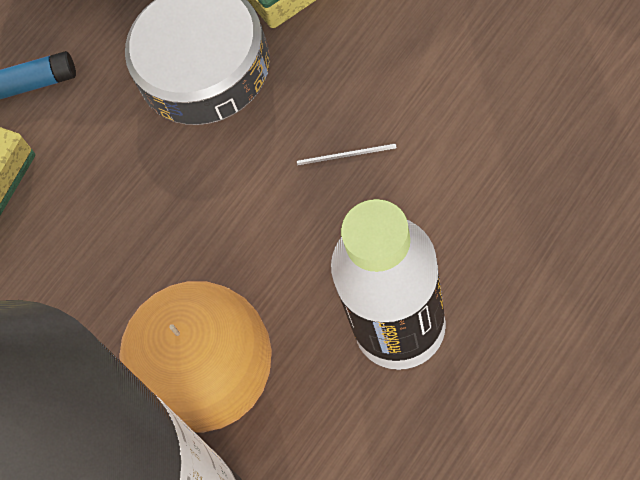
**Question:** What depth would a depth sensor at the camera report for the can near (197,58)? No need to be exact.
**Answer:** 66 centimeters.

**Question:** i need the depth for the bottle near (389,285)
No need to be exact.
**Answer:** 50 centimeters, roughly.

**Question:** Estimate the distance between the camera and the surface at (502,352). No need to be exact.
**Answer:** Around 59 centimeters.

